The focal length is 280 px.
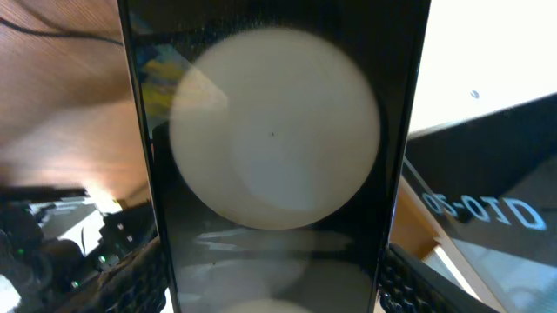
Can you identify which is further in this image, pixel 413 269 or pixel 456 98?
pixel 456 98

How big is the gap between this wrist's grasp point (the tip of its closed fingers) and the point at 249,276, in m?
0.012

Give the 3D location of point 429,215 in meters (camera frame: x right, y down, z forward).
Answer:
(0.562, 0.218, 1.051)

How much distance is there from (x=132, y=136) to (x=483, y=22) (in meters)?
0.635

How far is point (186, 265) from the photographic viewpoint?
0.307 ft

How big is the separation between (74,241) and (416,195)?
1045 millimetres

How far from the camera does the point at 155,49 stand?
6.9cm

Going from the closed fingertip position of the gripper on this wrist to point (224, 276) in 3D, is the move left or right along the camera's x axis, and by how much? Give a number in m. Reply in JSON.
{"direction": "left", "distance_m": 0.018}

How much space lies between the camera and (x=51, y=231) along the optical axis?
544mm

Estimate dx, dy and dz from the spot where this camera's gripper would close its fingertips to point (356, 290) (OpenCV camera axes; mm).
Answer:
(28, 13, 3)

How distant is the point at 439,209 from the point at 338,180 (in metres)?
1.058

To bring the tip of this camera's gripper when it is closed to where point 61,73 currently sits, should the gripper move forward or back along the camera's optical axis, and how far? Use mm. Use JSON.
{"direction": "forward", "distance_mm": 216}

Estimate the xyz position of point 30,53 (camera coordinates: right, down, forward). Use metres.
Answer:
(-0.238, -0.099, 0.268)

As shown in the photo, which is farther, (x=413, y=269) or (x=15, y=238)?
(x=15, y=238)

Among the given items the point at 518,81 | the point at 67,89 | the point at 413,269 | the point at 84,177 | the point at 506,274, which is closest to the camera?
the point at 413,269

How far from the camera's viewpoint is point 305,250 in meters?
0.092

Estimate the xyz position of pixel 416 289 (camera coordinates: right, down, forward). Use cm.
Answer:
(3.6, 3.5, 7.3)

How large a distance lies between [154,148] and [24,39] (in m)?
0.281

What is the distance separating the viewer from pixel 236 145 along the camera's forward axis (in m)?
0.077

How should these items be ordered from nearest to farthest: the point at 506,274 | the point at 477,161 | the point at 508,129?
the point at 508,129 < the point at 477,161 < the point at 506,274

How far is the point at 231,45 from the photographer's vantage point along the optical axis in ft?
0.226

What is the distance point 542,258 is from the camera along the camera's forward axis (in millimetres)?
692

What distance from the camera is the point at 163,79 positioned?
7.2 cm

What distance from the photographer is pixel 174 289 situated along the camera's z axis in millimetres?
98

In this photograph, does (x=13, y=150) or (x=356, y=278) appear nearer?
(x=356, y=278)

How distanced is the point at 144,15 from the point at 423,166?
98.2 centimetres

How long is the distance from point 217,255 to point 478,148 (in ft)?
2.380
